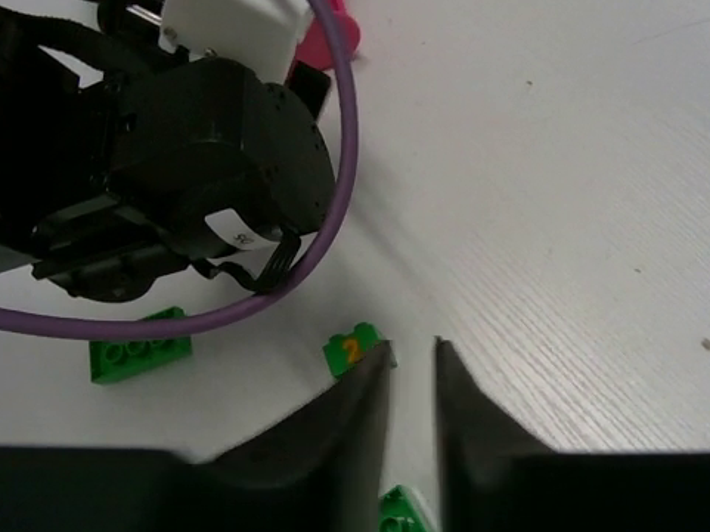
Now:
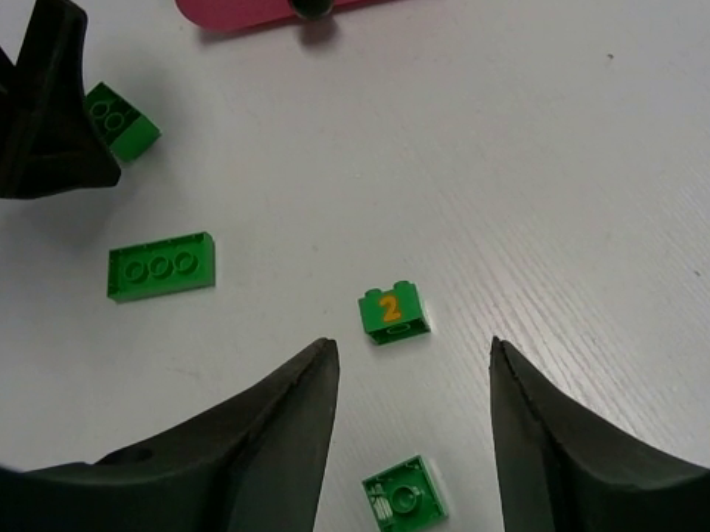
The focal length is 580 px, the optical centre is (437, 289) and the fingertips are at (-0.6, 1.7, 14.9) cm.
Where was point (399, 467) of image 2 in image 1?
[383, 499]
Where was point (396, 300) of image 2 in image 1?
[357, 342]
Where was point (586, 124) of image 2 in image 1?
[516, 149]
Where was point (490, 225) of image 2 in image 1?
[440, 257]
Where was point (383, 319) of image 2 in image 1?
[347, 361]
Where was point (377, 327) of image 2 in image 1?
[343, 370]
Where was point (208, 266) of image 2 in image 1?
[183, 338]
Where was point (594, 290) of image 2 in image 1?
[544, 302]
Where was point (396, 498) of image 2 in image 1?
[384, 530]
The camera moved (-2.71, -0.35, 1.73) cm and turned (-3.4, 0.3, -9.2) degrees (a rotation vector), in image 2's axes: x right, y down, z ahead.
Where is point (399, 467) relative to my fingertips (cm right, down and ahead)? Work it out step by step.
Same point in image 1: (383, 499)
Lens distortion: small
With the camera's turn undone = (383, 499) rotated by (3.4, -0.3, 9.2) degrees = (351, 450)
Shift in x = 351 - 399 = -48 px
Pixels from centre = 351 - 437 = -86 px
Depth = (focal length * move right - pixels from centre * move ahead) / shift = (580 * (-2.71) - (-86) * 1.73) / (-48) = (-1571.8 - (-148.78)) / (-48) = -1423.02 / (-48) = 29.6 cm
Right of the camera = (x - centre x) * depth / focal length = (399 - 437) * 29.6 / 580 = -1.9 cm
Down from the camera = (y - centre y) * depth / focal length = (467 - 289) * 29.6 / 580 = 9.1 cm
Offset = (right, down, depth) - fingertips = (-1.9, 9.1, 29.6) - (-0.6, 1.7, 14.9) = (-1.3, 7.4, 14.7) cm
Between the fingers? no
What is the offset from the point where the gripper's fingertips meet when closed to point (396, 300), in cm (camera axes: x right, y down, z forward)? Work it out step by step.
Same point in image 1: (357, 342)
Lens distortion: small
With the camera's turn undone = (357, 342) rotated by (3.4, -0.3, 9.2) degrees = (349, 294)
Shift in x = 349 - 396 = -47 px
Pixels from centre = 349 - 437 = -88 px
Depth = (focal length * move right - pixels from centre * move ahead) / shift = (580 * (-2.71) - (-88) * 1.73) / (-47) = (-1571.8 - (-152.24)) / (-47) = -1419.56 / (-47) = 30.2 cm
Right of the camera = (x - centre x) * depth / focal length = (396 - 437) * 30.2 / 580 = -2.1 cm
Down from the camera = (y - centre y) * depth / focal length = (300 - 289) * 30.2 / 580 = 0.6 cm
Offset = (right, down, depth) - fingertips = (-2.1, 0.6, 30.2) - (-0.6, 1.7, 14.9) = (-1.5, -1.1, 15.3) cm
Between the fingers? no
